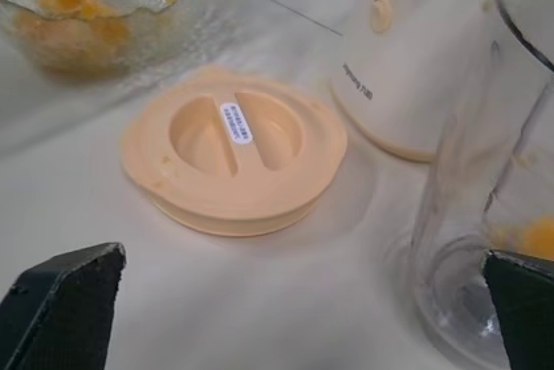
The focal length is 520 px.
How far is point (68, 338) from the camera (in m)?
0.074
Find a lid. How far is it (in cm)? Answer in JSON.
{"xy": [235, 154], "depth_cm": 30.9}
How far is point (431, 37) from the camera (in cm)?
29.3
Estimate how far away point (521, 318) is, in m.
0.089
